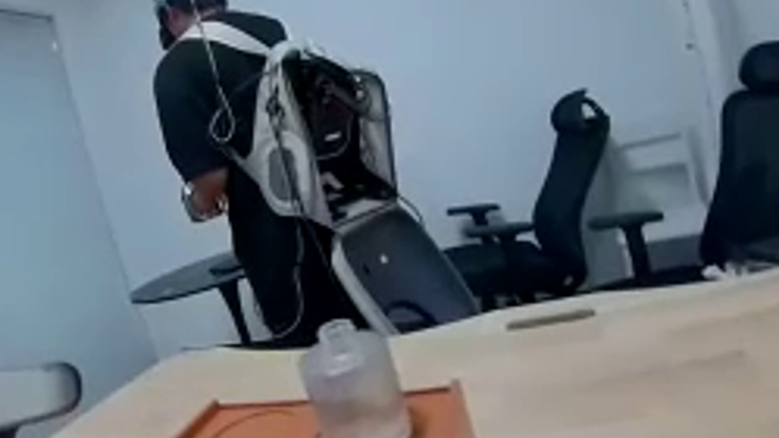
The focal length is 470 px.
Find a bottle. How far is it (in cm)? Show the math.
Location: (348, 370)
Endpoints: (312, 400), (396, 375)
Size in pixels = √((396 − 312)² + (400 − 375)²) = 88 px
Physical size ≈ 6.1 cm
Distance from the camera = focal length × physical size / size in pixels = 470 × 6.1 / 88 = 32.6 cm
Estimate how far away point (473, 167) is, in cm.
210.3
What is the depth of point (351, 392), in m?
0.311
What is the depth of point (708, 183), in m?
1.591
